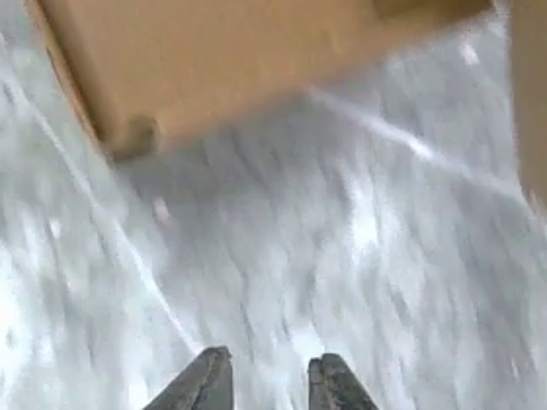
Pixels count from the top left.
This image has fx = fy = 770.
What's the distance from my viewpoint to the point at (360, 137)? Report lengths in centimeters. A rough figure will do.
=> About 23 cm from the camera.
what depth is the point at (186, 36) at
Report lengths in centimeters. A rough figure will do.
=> Depth: 21 cm.
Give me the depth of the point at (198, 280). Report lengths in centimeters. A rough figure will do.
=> I'd estimate 21 cm.
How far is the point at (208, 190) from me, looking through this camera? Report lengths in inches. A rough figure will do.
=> Around 8 in.
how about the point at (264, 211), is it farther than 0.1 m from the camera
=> Yep.
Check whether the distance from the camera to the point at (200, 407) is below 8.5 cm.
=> Nope.
